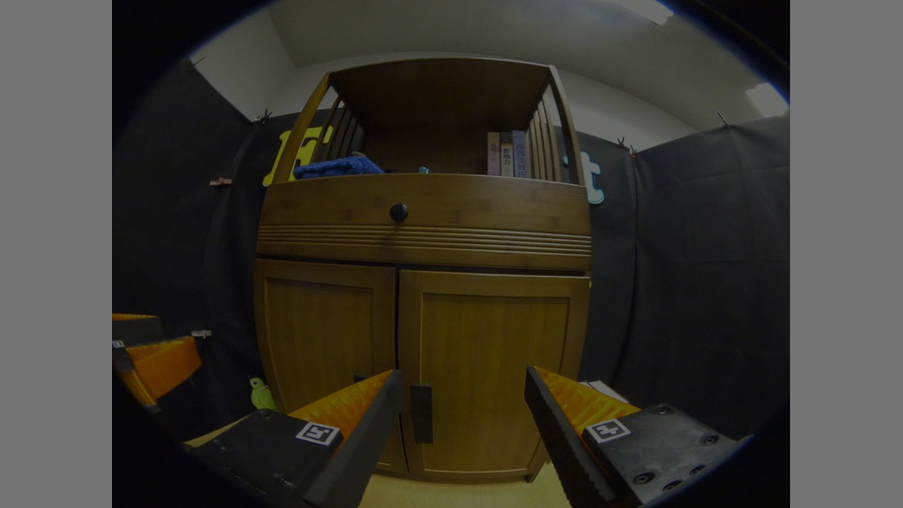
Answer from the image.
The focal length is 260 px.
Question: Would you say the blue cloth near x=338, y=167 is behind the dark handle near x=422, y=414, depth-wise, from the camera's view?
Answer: yes

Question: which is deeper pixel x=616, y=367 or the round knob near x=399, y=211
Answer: pixel x=616, y=367

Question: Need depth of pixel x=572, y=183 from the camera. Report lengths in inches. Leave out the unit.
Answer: 15.0

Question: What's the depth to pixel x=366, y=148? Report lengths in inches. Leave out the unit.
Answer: 28.7

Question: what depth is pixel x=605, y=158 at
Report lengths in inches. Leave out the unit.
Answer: 39.3

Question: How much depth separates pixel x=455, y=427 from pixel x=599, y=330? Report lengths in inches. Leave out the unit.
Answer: 23.2

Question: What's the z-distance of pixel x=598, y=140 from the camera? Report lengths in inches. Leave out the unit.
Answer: 40.0

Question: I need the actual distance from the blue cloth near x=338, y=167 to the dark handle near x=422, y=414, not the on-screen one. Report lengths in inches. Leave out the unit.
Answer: 18.9

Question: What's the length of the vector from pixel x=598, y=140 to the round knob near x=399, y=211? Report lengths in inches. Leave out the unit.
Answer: 48.7

